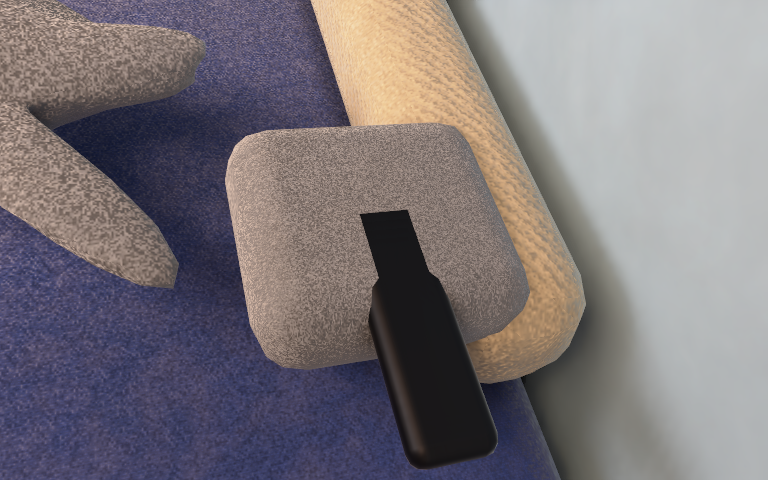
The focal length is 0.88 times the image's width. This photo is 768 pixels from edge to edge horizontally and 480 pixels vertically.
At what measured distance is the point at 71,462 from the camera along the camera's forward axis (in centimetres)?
80.7

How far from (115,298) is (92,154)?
271 millimetres

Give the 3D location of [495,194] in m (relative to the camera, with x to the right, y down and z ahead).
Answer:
(0.147, -0.060, 0.898)

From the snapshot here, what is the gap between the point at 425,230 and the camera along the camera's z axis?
31.96 inches

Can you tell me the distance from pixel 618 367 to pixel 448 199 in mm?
351

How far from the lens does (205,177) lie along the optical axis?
1.10 metres

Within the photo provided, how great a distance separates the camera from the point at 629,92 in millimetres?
871

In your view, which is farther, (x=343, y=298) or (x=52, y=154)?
(x=52, y=154)

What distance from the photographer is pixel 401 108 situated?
99.2 cm

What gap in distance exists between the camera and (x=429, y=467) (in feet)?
2.17

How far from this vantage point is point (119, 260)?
2.510 ft

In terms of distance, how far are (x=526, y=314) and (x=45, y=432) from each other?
59.8 centimetres

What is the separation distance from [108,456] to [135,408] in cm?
6.5

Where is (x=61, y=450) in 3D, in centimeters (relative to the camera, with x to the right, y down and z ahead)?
(-38.5, 25.2, 81.3)

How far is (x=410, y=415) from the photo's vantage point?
673 millimetres

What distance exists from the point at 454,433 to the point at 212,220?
0.55 meters

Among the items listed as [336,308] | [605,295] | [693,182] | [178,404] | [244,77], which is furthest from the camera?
[244,77]

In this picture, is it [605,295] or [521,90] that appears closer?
[605,295]

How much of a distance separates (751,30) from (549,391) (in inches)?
25.49

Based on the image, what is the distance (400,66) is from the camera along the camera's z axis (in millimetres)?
1027

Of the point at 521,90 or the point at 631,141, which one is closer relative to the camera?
the point at 631,141

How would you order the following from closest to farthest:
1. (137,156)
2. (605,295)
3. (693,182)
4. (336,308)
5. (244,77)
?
(336,308) → (693,182) → (605,295) → (137,156) → (244,77)

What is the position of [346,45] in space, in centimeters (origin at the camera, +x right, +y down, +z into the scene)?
(-6.2, -32.1, 112.3)
